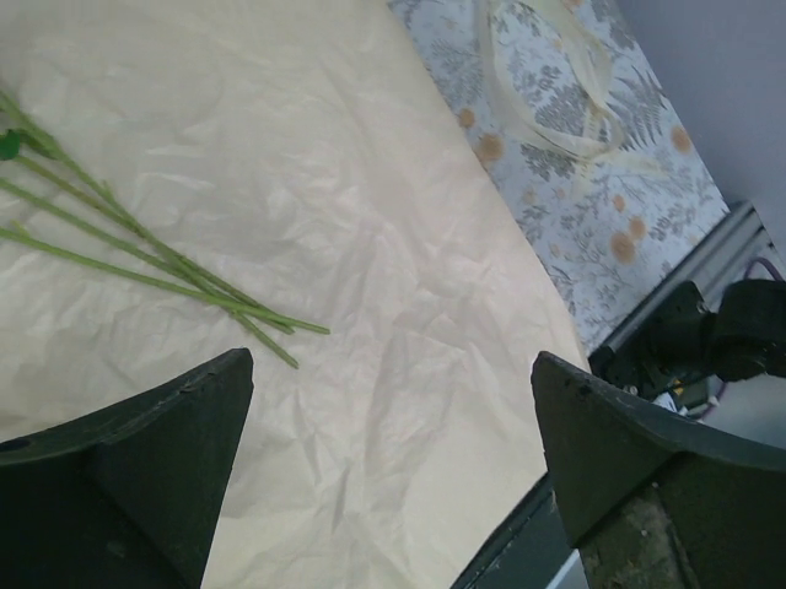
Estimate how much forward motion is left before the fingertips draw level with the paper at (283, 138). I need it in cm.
27.8 cm

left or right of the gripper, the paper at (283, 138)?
Left

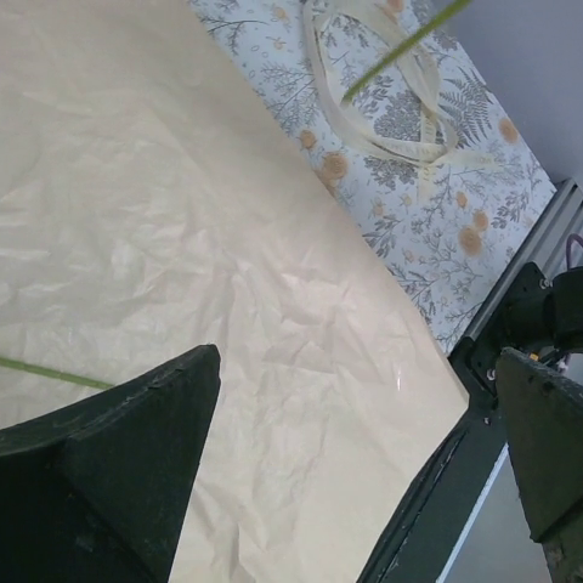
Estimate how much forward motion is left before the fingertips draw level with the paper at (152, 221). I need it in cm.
21.2 cm

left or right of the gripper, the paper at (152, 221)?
Left

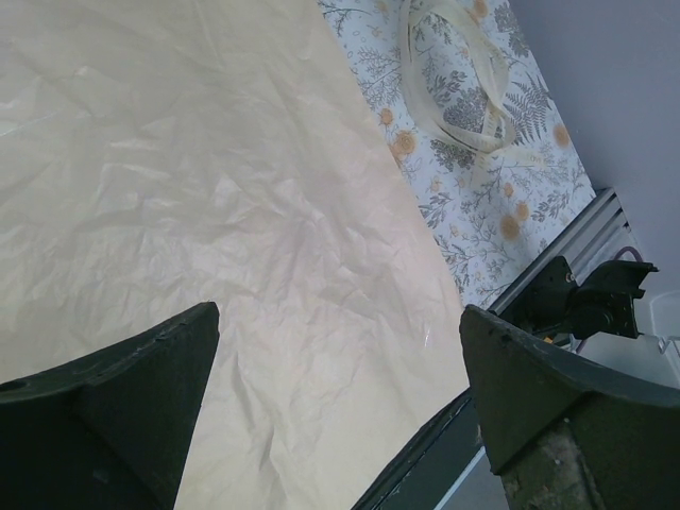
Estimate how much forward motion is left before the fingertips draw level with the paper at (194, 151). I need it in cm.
24.0 cm

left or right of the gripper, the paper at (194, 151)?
Left

